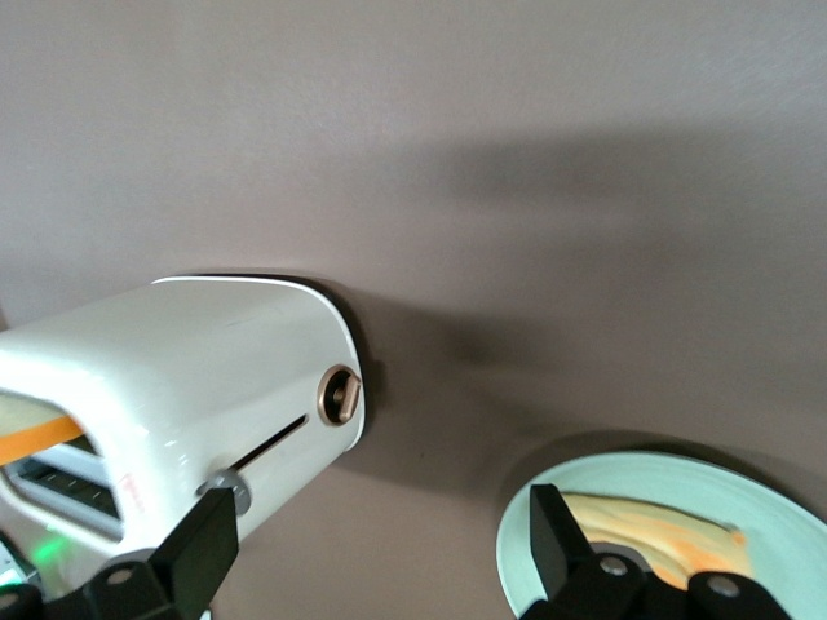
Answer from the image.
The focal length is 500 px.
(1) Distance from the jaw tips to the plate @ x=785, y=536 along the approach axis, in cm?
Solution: 8.9 cm
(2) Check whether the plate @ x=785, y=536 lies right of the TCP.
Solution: yes
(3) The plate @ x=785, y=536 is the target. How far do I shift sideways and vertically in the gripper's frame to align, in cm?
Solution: 19.6 cm right / 7.3 cm down
